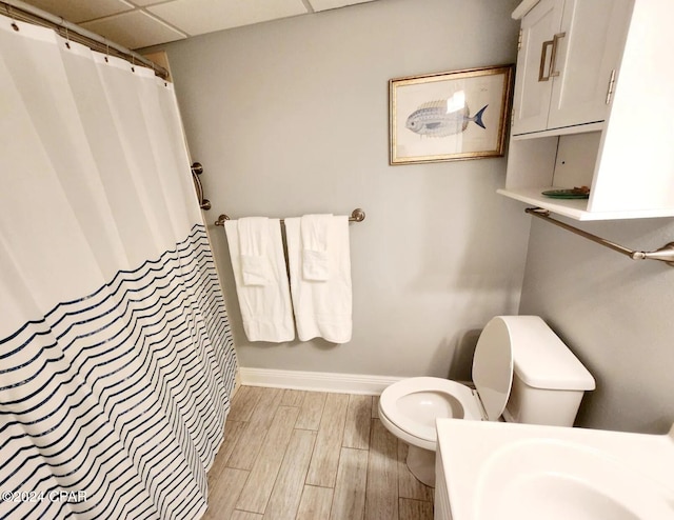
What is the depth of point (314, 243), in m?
1.42
